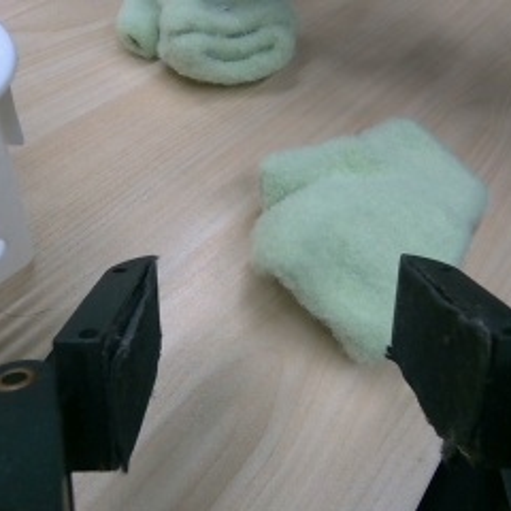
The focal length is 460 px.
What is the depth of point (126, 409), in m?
0.07
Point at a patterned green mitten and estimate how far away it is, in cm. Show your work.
Location: (211, 37)
Endpoints: (122, 42), (294, 42)
Size in pixels = 294 - 122 = 172 px
Physical size ≈ 8.3 cm
Distance from the camera = focal length × physical size / size in pixels = 460 × 8.3 / 172 = 22.2 cm
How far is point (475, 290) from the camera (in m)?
0.08
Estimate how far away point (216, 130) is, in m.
0.21
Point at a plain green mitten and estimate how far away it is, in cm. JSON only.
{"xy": [365, 241], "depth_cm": 15.7}
